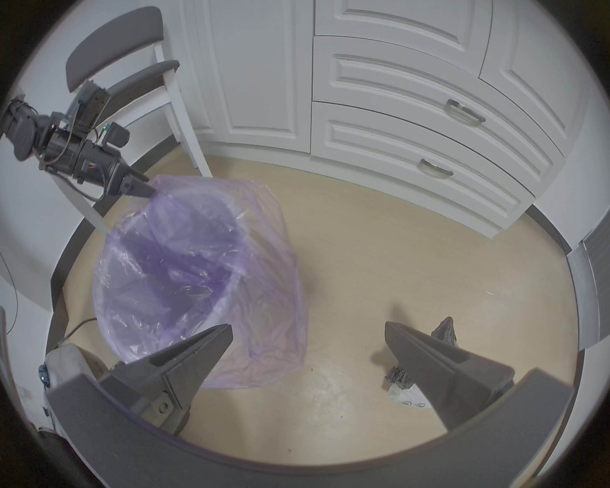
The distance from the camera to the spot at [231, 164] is 66 cm.
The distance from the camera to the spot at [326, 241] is 44 cm.
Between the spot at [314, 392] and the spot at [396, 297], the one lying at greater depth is the spot at [396, 297].
